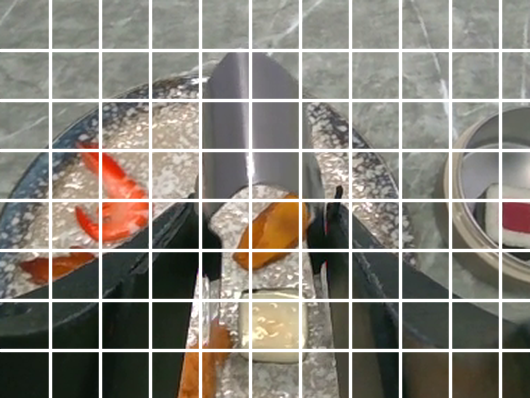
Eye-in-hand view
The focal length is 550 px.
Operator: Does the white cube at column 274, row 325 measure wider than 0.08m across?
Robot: Nope
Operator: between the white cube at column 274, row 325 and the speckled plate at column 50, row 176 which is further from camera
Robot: The speckled plate
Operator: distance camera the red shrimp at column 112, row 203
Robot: 0.364m
